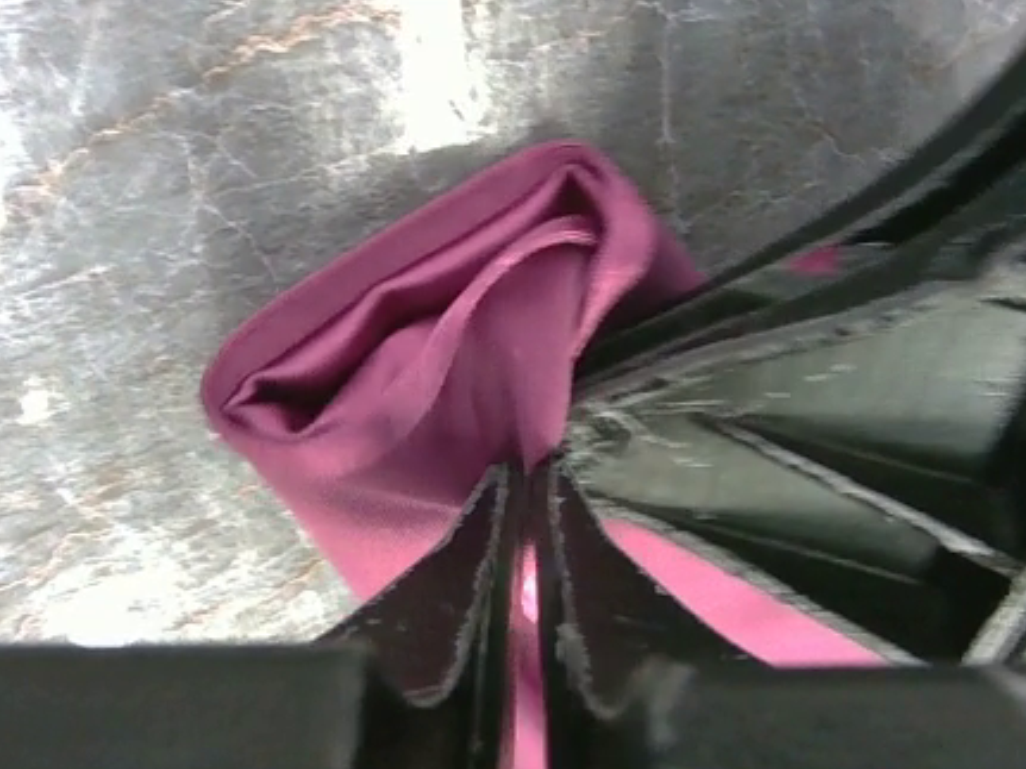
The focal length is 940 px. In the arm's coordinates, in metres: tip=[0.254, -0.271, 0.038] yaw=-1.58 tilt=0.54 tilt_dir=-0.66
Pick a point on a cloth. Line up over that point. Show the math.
Cloth: pixel (410, 367)
Spot straight below the gripper: (474, 403)
Offset right in the picture ≈ -0.016 m
Offset up in the picture ≈ 0.020 m
Picture right, in the arm's axes = (cos(yaw), sin(yaw)) = (cos(-1.58), sin(-1.58)) = (-0.009, -1.000)
Picture up, in the arm's axes = (-sin(yaw), cos(yaw)) = (1.000, -0.009)
Move = offset right × picture right + offset up × picture up = -0.016 × (-0.009, -1.000) + 0.020 × (1.000, -0.009) = (0.020, 0.016) m
Target = tip + move = (0.254, -0.271) + (0.020, 0.016) = (0.274, -0.255) m
Distance to move = √(0.020² + 0.016²) = 0.026 m
Lined up before the move (within 0.02 m)? 0.026 ≥ 0.02, so no
